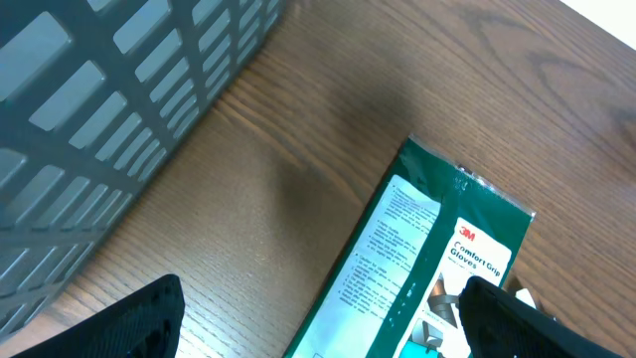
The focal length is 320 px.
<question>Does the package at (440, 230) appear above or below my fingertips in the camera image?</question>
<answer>In the camera image, the package at (440, 230) is above the fingertips.</answer>
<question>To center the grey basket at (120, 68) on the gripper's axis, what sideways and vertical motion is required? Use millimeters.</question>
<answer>It's 74 mm left and 57 mm up.</answer>
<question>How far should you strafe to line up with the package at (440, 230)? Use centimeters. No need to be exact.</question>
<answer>11 cm right, more or less.</answer>
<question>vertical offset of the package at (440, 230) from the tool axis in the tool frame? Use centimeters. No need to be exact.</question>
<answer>You'd move 9 cm down.</answer>
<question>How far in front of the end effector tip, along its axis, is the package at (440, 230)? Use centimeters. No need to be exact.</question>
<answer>16 cm along the approach axis.</answer>
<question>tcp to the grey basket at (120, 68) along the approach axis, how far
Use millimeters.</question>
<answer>Around 54 mm to go.</answer>
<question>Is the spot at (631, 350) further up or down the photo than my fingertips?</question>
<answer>The spot at (631, 350) is further down in the photo.</answer>
